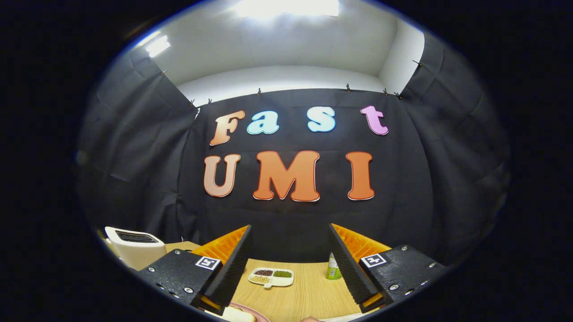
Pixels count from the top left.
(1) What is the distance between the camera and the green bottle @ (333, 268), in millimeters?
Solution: 363 millimeters
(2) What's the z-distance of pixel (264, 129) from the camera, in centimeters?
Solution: 96.6 centimeters
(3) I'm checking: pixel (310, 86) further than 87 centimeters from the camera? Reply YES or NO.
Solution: YES
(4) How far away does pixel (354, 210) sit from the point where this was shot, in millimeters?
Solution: 700 millimeters
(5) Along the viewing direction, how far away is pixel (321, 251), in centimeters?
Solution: 64.2 centimeters
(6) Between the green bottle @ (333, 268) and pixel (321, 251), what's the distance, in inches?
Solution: 12.0 inches
